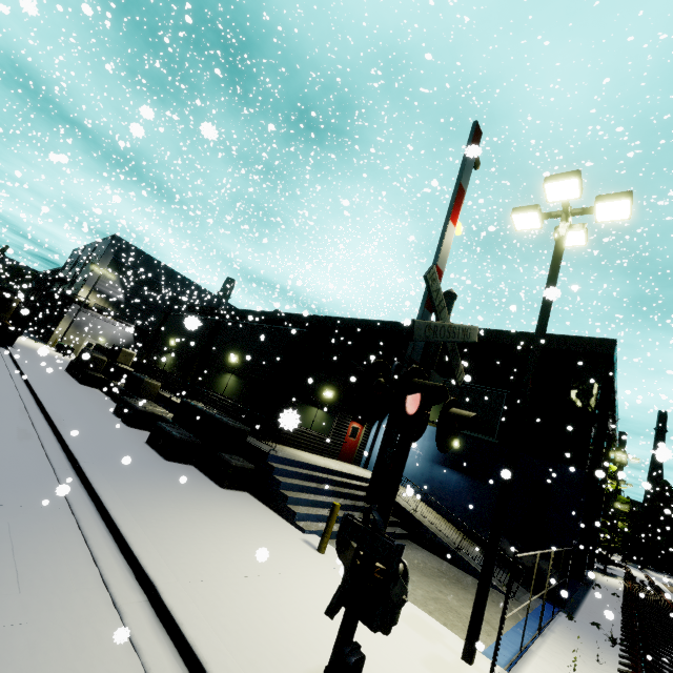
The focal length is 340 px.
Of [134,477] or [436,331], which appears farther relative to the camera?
[134,477]

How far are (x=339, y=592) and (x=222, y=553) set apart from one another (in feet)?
10.8

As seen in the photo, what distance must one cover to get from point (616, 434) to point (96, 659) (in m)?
32.1

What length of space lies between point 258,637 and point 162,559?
1983 mm

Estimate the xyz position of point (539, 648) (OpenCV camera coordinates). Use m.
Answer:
(4.91, 7.53, 8.12)

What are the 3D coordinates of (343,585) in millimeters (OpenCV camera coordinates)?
(84, 3066, 4148)

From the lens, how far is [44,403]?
12266mm

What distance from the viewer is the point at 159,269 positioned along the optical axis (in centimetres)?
4531

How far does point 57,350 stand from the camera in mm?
34156

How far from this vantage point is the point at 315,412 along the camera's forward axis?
1670 cm

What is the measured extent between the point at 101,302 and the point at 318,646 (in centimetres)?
4669

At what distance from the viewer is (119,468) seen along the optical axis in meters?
8.73

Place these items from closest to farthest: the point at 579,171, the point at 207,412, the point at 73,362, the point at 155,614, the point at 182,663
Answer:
the point at 182,663
the point at 155,614
the point at 579,171
the point at 207,412
the point at 73,362

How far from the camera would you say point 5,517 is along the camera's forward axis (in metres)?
5.41

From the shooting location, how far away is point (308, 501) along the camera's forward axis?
10.6 m

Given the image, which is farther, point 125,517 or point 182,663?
point 125,517

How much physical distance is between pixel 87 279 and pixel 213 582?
44999 mm

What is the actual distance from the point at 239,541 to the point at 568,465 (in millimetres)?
13605

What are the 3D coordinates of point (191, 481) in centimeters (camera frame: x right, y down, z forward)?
(-430, 430, 1001)

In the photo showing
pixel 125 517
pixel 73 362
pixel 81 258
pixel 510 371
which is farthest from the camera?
pixel 81 258

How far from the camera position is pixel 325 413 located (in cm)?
1722

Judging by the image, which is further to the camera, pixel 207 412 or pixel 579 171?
pixel 207 412

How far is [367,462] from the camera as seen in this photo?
19.8 m
